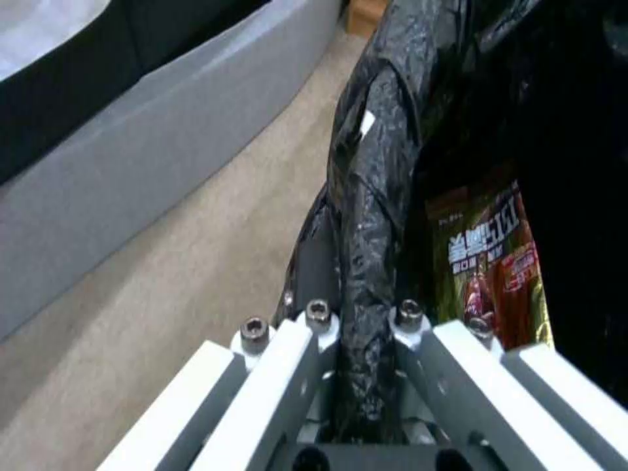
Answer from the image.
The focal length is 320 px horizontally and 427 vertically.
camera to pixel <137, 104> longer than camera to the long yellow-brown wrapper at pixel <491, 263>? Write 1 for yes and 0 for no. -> 1
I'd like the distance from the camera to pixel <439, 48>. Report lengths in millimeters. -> 138 millimeters or so.
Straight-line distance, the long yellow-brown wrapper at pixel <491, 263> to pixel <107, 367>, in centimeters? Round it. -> Just about 50 centimeters.
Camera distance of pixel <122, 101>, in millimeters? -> 464 millimeters.
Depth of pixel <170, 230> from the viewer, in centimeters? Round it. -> Depth: 58 centimeters.
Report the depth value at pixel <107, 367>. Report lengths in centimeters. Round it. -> Maybe 45 centimeters.
